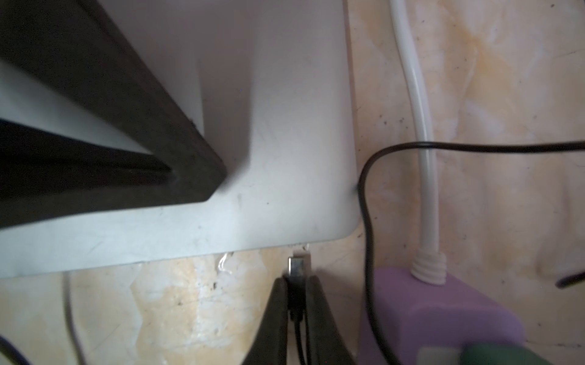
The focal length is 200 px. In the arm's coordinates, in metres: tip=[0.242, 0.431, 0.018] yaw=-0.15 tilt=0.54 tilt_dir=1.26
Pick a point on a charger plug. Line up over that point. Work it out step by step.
Charger plug: at (296, 268)
Where the gripper would land: (295, 296)
Error right in the picture ≈ 0.000 m
Error up in the picture ≈ 0.012 m
Picture right, in the arm's axes = (cos(yaw), sin(yaw)) = (cos(-0.15), sin(-0.15)) = (0.989, -0.149)
Picture up, in the arm's axes = (-sin(yaw), cos(yaw)) = (0.149, 0.989)
Move = error right × picture right + error up × picture up = 0.000 × (0.989, -0.149) + 0.012 × (0.149, 0.989) = (0.002, 0.012) m
Target = tip + move = (0.242, 0.431) + (0.002, 0.012) = (0.244, 0.443) m
Distance to move = √(0.002² + 0.012²) = 0.012 m
Lined up before the move (within 0.02 m)? 0.012 < 0.02, so yes
